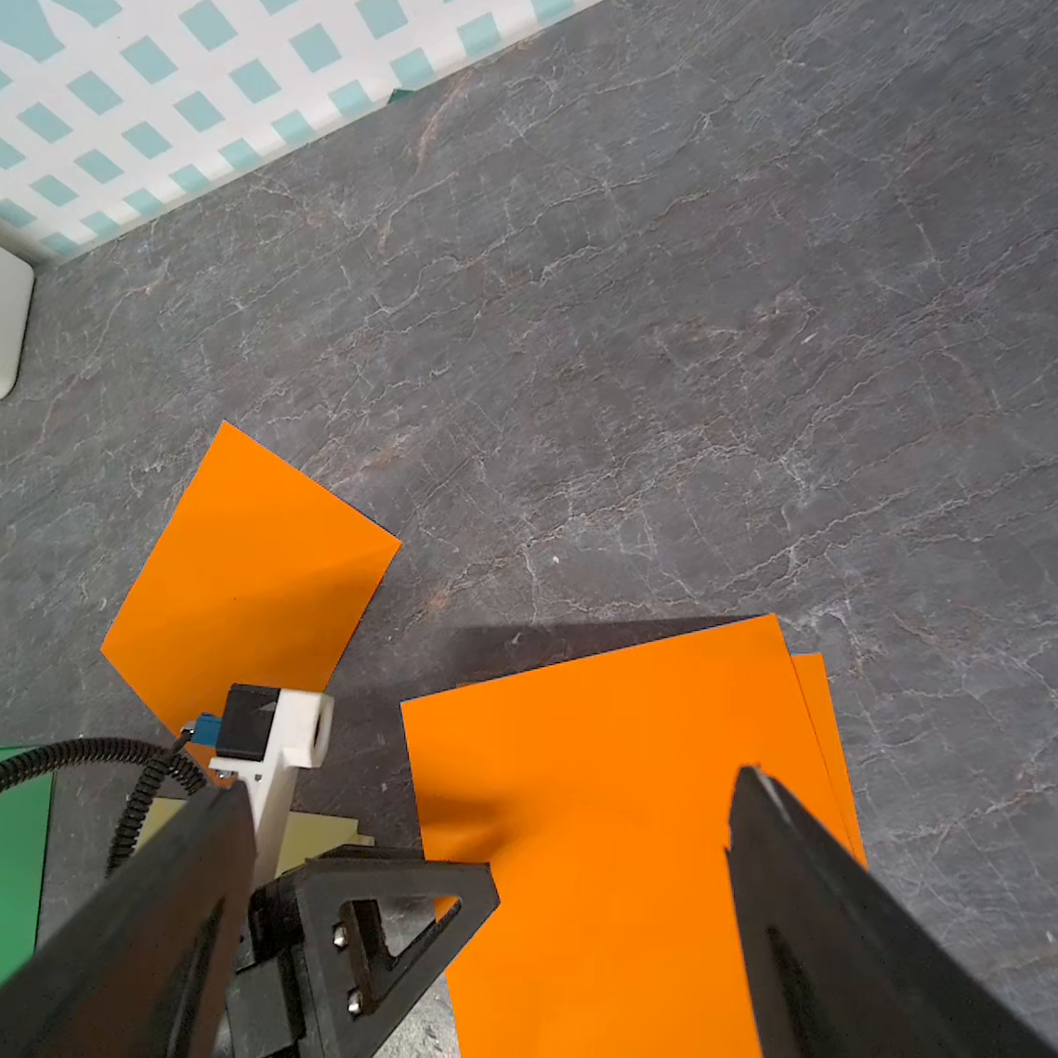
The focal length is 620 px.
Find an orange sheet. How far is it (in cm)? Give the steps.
Pixel: (247, 599)
Edges: (177, 729), (314, 482)
Span in pixels = √((314 − 177)² + (729 − 482)²) = 282 px
Physical span ≈ 18.7 cm
Distance = focal length × physical span ÷ span in pixels = 620 × 18.7 ÷ 282 = 41.1 cm
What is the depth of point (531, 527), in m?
0.369
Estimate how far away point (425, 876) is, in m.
0.256
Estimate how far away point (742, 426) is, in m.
0.337
